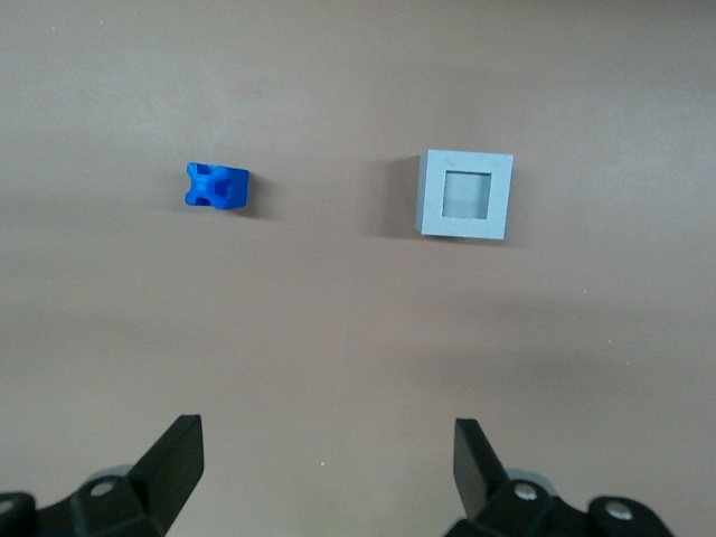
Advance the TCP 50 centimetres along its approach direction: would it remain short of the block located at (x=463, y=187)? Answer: no
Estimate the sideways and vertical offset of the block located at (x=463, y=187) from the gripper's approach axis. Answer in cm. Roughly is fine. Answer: right by 12 centimetres / up by 10 centimetres
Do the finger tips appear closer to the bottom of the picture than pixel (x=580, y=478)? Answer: no
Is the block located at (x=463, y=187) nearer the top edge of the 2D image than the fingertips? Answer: yes
